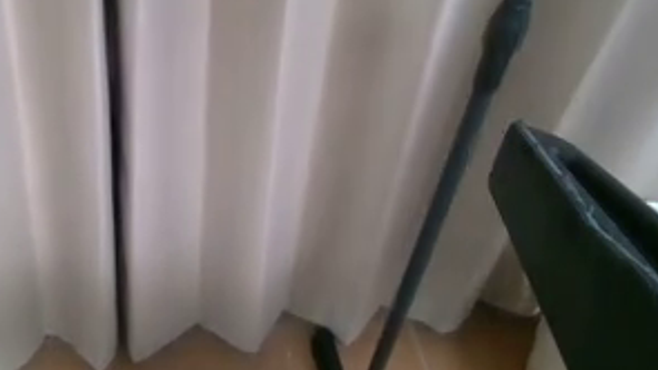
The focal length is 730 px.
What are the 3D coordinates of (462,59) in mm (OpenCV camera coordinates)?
(161, -159, 972)

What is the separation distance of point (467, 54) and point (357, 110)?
15.6 cm

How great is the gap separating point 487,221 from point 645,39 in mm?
346

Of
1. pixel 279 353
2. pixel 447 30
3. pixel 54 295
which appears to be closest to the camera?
pixel 447 30

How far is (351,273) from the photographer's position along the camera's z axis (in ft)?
4.058

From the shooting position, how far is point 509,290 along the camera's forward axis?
1.446 meters

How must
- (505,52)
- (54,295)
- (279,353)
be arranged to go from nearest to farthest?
(505,52) → (54,295) → (279,353)

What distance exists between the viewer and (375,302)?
1359 millimetres

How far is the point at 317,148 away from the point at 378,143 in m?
0.101

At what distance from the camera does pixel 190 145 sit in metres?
0.991

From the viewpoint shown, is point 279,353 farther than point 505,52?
Yes

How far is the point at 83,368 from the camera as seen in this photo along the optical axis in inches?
48.78

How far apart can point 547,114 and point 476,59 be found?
0.494 feet

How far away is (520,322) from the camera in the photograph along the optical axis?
4.969 feet

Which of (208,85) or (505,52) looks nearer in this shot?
(505,52)

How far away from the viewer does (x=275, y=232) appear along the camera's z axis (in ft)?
3.672

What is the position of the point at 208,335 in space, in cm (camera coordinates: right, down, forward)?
(-22.2, 27.6, 134.4)

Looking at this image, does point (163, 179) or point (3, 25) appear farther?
point (163, 179)

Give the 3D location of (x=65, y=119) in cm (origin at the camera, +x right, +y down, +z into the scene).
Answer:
(-32.9, -8.4, 88.2)

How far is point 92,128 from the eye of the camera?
86.8 cm

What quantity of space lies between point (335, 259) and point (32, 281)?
19.36 inches

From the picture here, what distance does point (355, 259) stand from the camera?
1.210 m

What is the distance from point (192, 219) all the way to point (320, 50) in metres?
0.329
